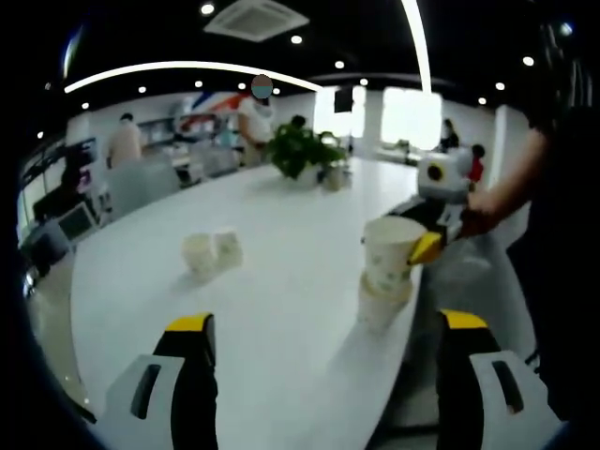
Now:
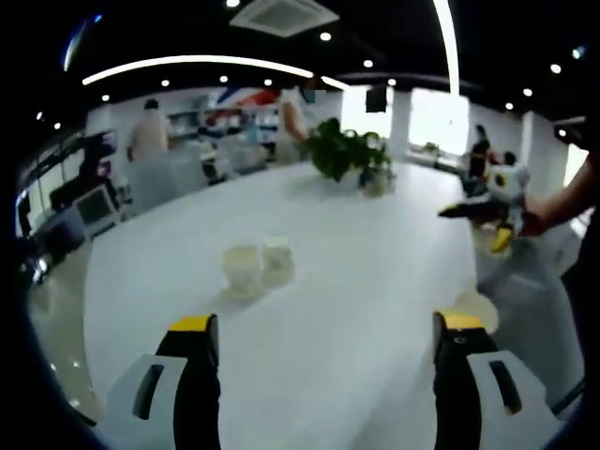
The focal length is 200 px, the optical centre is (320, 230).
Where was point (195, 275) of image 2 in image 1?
[164, 265]
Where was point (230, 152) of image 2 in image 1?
[203, 157]
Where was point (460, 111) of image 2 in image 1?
[433, 107]
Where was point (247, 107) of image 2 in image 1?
[221, 111]
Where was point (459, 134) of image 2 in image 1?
[432, 130]
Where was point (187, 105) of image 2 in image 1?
[163, 111]
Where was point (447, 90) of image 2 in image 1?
[419, 88]
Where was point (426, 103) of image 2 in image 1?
[398, 101]
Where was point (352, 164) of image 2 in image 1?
[308, 163]
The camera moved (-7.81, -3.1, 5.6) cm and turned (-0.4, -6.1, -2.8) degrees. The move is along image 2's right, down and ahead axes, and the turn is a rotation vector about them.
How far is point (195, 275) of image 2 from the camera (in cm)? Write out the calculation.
Match in image 1: (164, 265)
Lens distortion: too large to triangulate
Estimated depth ~ 36.8 cm
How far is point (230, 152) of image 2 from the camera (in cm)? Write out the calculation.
Match in image 1: (203, 157)
Lens distortion: too large to triangulate
Estimated depth ~ 215.9 cm
